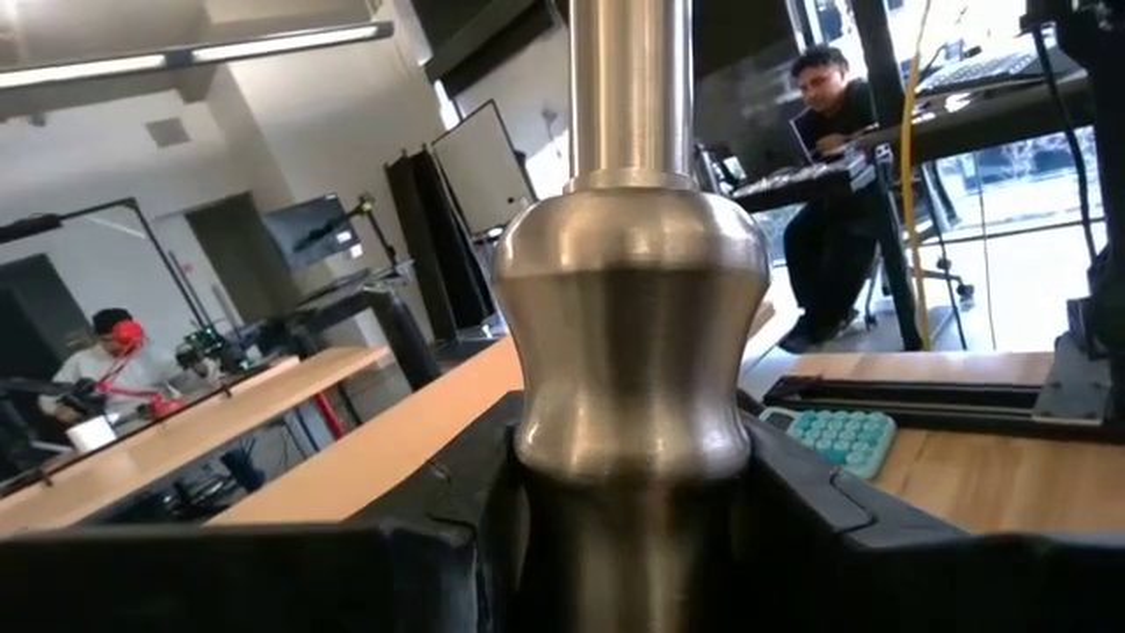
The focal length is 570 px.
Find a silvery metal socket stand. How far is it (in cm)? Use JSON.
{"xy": [635, 261], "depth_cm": 6.9}
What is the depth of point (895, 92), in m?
0.886
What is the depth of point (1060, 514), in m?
0.472
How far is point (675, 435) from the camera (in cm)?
7.3
